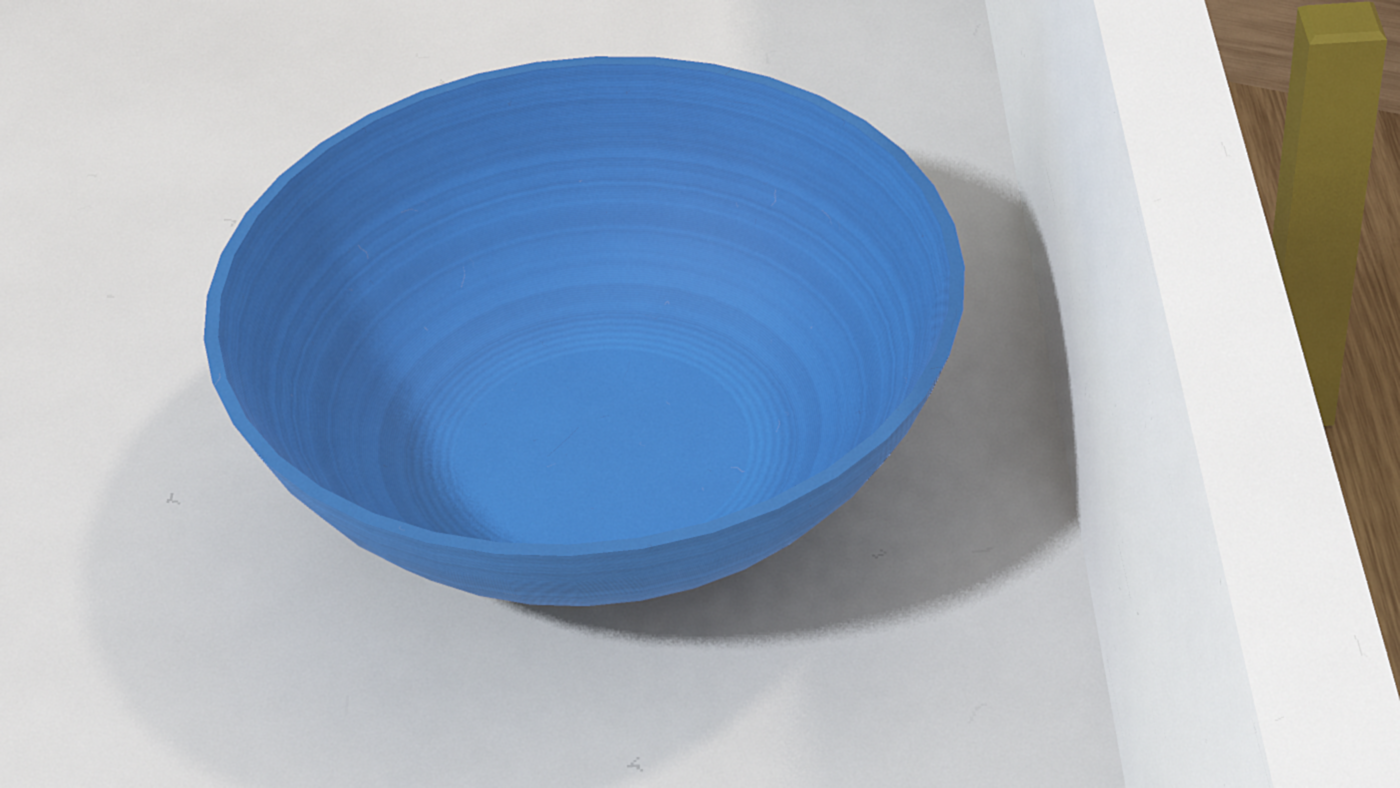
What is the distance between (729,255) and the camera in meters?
0.631

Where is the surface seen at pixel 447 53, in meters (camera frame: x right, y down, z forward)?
(-0.066, -0.089, 0.724)

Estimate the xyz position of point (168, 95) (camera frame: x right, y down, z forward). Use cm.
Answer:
(-13.7, -7.7, 71.7)

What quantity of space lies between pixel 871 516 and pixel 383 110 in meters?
0.142

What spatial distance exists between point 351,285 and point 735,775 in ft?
0.489

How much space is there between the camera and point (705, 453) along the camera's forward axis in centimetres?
60.3

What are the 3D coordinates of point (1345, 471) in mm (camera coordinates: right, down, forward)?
(435, 52, 1877)

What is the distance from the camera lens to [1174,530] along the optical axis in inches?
17.85

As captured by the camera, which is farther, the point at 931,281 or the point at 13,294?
the point at 13,294

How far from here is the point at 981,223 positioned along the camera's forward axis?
0.661m

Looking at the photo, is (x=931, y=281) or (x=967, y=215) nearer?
(x=931, y=281)

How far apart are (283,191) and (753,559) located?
0.140 m

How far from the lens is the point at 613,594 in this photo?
53.7 cm

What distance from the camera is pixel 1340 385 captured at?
6.360ft

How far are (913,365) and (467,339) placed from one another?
0.110 metres

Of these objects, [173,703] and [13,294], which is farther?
[13,294]

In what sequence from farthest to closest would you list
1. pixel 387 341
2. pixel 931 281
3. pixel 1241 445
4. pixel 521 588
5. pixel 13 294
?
pixel 13 294 → pixel 387 341 → pixel 931 281 → pixel 521 588 → pixel 1241 445

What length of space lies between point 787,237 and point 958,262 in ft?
0.206

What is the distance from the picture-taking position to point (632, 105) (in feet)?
2.074

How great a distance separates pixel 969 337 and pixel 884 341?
0.043 metres

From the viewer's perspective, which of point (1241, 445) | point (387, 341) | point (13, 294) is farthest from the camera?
point (13, 294)

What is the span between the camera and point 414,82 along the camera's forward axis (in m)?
0.715

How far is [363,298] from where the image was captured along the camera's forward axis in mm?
618
